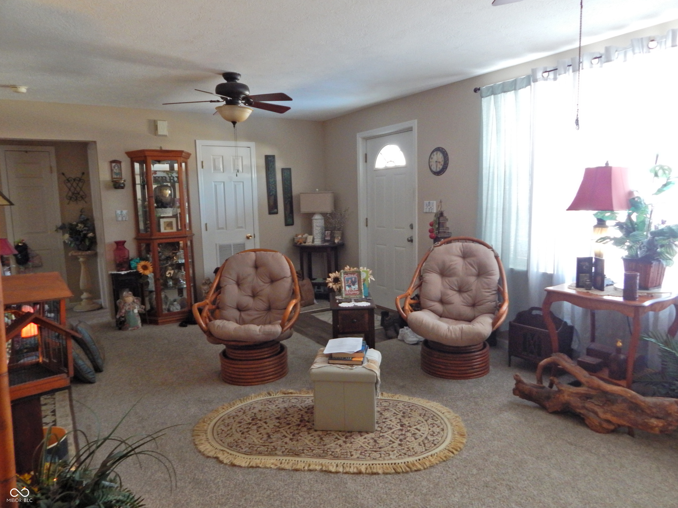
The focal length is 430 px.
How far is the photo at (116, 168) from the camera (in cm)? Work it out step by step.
Opposite edges: (115, 159), (116, 179)
True span ~ 21.5 cm
Span in the image = sqrt((116 - 115)**2 + (179 - 159)**2) = 20 px
Depth = focal length * true span / span in the image = 430 * 21.5 / 20 = 462.2 cm
